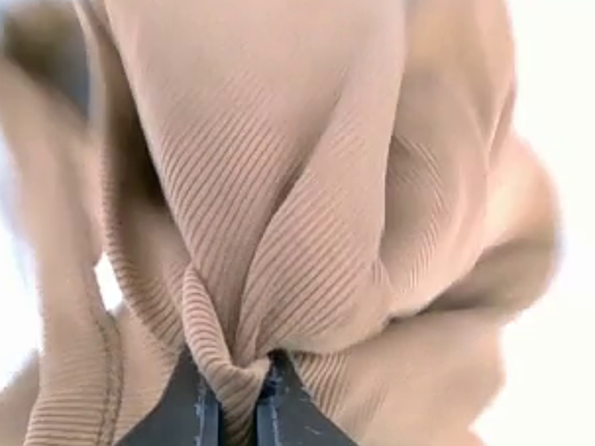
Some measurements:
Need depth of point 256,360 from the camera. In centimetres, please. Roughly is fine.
14 cm
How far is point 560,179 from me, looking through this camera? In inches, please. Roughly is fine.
11 in
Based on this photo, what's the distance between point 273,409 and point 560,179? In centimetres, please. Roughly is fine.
21 cm
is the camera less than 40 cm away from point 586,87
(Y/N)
Y
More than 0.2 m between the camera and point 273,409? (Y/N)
N
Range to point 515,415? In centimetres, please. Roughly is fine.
30 cm
